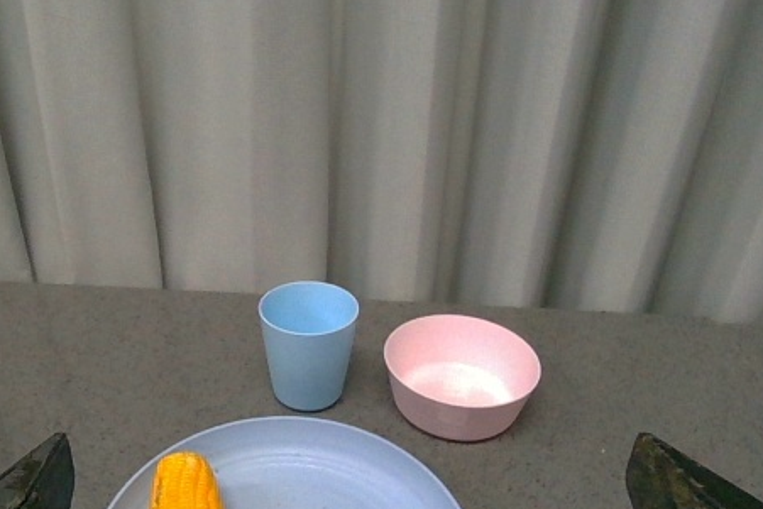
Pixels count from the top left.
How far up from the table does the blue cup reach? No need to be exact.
9cm
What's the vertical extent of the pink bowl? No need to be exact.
5cm
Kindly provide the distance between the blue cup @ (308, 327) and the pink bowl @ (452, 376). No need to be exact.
13cm
